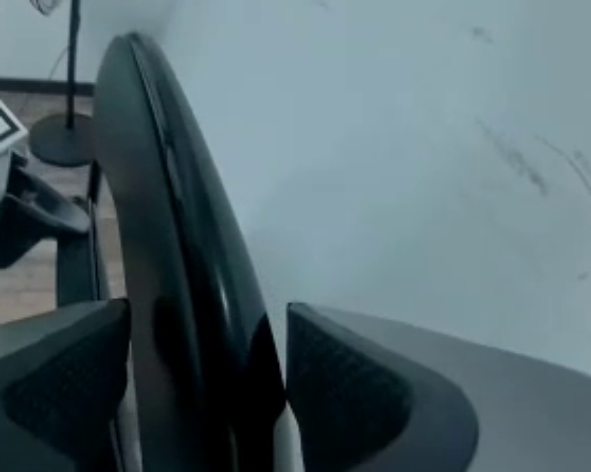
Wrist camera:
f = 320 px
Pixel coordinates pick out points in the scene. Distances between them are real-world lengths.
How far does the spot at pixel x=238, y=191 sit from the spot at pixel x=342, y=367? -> About 70.7 cm
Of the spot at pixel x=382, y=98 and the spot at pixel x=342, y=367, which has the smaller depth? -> The spot at pixel x=342, y=367
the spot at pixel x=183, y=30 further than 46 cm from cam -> Yes
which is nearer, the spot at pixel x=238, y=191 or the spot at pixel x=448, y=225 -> The spot at pixel x=448, y=225
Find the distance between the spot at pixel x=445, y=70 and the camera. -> About 33.6 cm
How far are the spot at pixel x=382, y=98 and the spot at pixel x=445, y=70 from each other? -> About 9.6 cm
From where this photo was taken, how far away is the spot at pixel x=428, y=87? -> About 35.7 cm
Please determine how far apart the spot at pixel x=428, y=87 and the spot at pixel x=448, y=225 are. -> About 16.0 cm
